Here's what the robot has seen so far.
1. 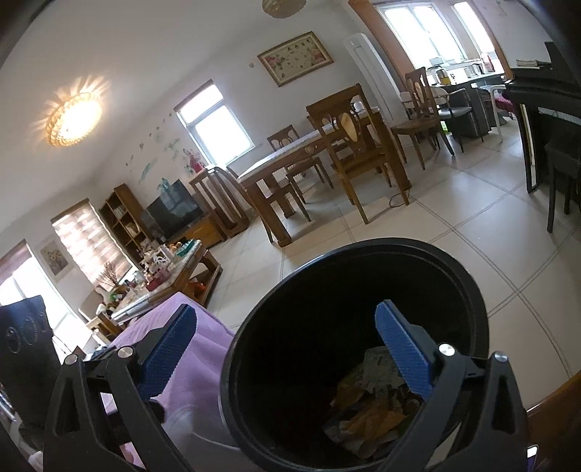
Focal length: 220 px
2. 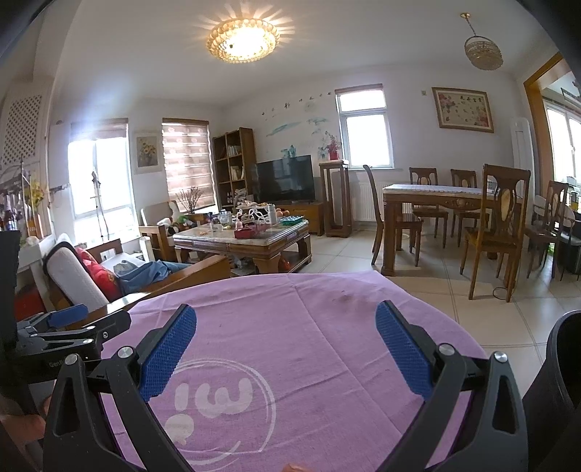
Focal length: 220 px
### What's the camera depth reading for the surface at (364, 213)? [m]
About 3.23 m

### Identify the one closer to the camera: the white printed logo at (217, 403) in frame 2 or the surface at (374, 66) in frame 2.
The white printed logo at (217, 403) in frame 2

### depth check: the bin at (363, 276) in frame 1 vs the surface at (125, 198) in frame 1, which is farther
The surface at (125, 198) in frame 1

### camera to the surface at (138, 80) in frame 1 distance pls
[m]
About 2.38 m

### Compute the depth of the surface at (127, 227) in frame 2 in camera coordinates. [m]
About 2.75 m

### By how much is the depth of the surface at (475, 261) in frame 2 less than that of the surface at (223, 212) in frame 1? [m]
2.17 m

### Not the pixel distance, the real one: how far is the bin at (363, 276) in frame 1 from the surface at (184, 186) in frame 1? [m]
About 3.46 m

